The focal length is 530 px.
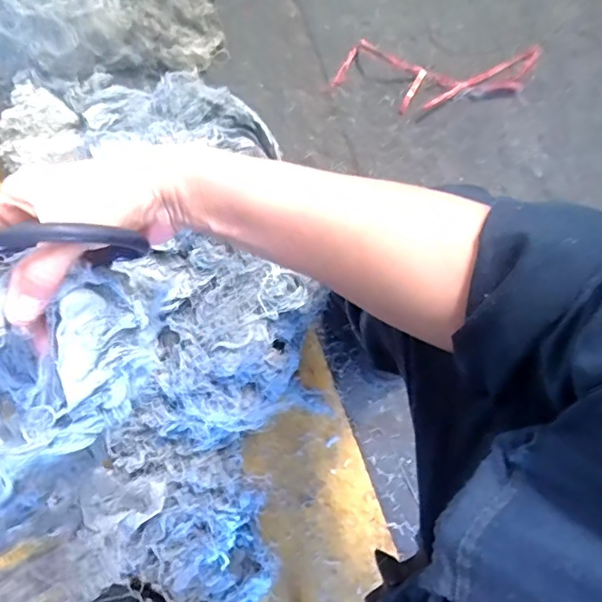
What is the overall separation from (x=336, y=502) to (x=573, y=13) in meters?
0.965

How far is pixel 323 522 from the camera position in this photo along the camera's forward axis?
79.4 cm

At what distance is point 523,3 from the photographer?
1036mm

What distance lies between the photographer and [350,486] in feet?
2.616

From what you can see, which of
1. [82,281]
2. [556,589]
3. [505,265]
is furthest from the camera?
[82,281]

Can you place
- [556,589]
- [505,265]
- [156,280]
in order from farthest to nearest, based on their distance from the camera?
[156,280]
[505,265]
[556,589]

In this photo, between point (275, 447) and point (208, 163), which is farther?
point (275, 447)

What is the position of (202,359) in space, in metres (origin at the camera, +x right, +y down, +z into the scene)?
(-0.131, 0.077, 0.712)

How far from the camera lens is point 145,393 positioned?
0.733m

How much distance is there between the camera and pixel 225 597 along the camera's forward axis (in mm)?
740

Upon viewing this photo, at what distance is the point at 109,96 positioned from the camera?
0.845 m

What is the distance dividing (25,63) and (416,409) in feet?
2.790

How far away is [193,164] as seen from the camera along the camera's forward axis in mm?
313

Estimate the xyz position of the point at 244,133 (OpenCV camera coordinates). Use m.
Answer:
(-0.077, -0.229, 0.727)

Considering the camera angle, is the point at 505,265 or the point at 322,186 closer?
the point at 505,265

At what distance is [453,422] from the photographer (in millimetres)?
367

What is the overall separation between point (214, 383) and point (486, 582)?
21.09 inches

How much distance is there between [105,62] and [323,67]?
0.371 m

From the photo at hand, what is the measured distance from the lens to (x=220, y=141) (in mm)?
686

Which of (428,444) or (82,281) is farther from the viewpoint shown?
(428,444)

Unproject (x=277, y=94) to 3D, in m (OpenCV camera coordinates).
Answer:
(-0.040, -0.350, 0.907)

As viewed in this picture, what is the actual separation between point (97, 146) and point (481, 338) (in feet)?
2.069
